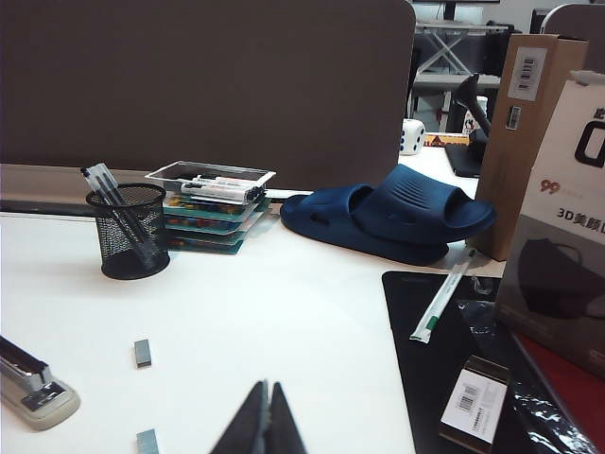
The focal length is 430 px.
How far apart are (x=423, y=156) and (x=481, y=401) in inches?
34.43

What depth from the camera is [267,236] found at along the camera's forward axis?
657 mm

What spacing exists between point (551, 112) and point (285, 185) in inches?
17.20

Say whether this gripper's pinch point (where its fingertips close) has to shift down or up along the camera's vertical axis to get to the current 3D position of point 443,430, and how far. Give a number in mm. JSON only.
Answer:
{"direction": "down", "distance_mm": 119}

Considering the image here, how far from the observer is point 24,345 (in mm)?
415

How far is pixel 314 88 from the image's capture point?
0.714 m

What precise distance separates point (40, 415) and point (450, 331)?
0.376m

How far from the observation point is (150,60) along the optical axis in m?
0.710

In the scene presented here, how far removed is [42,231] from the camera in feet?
2.130

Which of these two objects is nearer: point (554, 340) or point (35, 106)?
point (554, 340)

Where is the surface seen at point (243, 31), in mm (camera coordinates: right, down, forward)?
(-102, -306, 683)

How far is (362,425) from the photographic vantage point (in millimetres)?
344

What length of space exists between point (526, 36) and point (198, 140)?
52.4 cm

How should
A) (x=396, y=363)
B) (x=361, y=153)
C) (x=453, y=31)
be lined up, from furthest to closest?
1. (x=453, y=31)
2. (x=361, y=153)
3. (x=396, y=363)

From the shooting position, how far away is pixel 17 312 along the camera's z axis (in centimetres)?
46.2

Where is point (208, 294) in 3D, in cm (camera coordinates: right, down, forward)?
(-11.7, 8.1, 50.8)

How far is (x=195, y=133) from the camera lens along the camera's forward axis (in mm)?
761

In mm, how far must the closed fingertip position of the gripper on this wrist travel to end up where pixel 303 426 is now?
274

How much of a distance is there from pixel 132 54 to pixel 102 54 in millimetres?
51

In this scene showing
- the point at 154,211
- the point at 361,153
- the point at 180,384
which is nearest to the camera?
the point at 180,384

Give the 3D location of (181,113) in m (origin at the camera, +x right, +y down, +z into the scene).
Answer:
(-0.218, -0.195, 0.746)

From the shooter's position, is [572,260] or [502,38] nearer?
[572,260]

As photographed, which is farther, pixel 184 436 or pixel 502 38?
pixel 502 38

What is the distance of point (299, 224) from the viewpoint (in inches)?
26.21

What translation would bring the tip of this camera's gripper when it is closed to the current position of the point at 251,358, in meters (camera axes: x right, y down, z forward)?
(-0.044, 0.090, 0.314)

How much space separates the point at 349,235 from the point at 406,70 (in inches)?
11.56

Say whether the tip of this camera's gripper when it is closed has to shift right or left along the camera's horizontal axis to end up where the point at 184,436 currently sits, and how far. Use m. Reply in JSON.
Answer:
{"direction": "left", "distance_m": 0.085}
